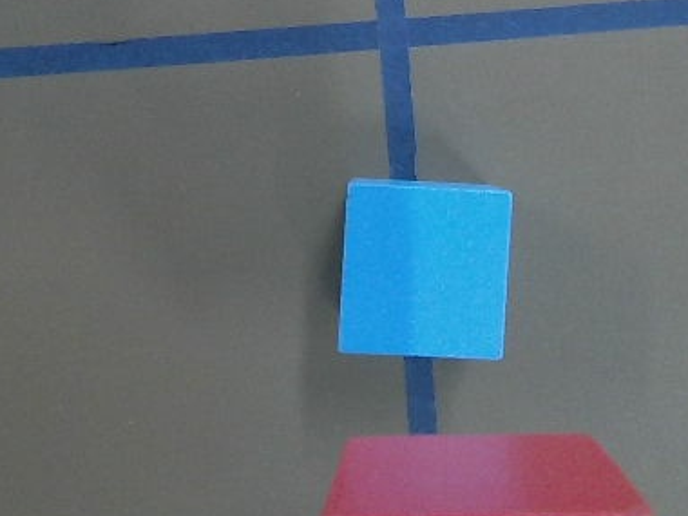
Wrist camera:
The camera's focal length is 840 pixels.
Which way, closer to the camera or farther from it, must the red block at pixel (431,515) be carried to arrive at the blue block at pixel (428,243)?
Farther
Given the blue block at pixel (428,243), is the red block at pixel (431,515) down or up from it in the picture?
Down
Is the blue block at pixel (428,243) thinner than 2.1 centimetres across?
No
